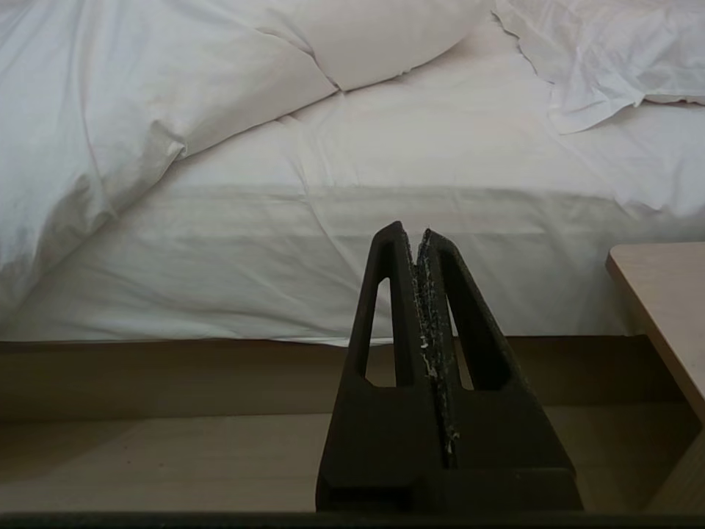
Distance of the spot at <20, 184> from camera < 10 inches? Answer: nope
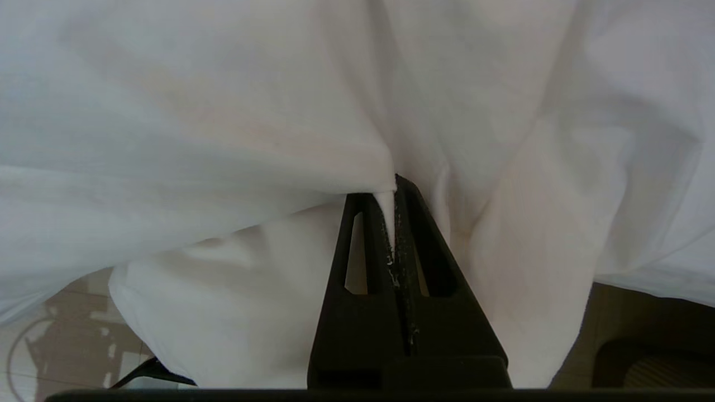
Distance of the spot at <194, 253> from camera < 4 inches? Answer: nope
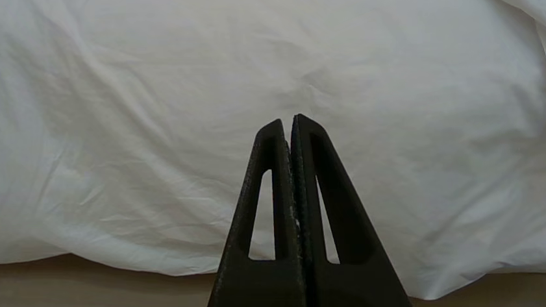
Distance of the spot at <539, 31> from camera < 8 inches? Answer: nope
